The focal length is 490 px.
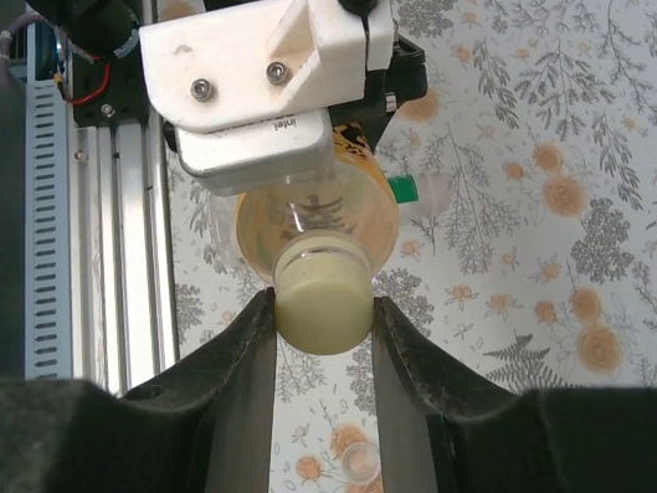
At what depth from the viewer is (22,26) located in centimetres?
50.9

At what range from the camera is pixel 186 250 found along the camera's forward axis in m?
0.454

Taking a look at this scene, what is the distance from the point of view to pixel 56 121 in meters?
0.485

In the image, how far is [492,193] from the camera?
47.3 cm

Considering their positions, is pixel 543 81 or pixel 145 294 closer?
pixel 145 294

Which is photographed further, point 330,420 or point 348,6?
point 330,420

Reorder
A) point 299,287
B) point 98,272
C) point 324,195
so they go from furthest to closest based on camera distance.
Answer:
point 98,272 > point 324,195 > point 299,287

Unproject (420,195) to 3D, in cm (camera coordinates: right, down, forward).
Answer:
(7.9, -4.4, 41.9)

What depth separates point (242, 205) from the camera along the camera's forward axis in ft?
0.561

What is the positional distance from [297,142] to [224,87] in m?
0.024

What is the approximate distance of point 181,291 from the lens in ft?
1.459

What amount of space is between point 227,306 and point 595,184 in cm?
37.4

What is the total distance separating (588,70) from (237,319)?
1.743 feet

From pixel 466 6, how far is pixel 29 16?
0.466 meters

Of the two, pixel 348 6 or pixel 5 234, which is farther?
pixel 5 234

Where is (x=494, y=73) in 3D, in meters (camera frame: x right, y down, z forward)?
(0.174, -0.180, 0.506)

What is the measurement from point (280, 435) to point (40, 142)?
36.4cm

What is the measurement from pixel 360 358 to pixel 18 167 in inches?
14.82

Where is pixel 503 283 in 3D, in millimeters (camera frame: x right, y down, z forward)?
(162, 35, 451)

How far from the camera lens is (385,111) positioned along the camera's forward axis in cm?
13.5

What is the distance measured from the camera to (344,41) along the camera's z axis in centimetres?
10.1

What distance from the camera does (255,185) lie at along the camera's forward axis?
146mm

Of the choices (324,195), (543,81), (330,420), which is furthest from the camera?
(543,81)
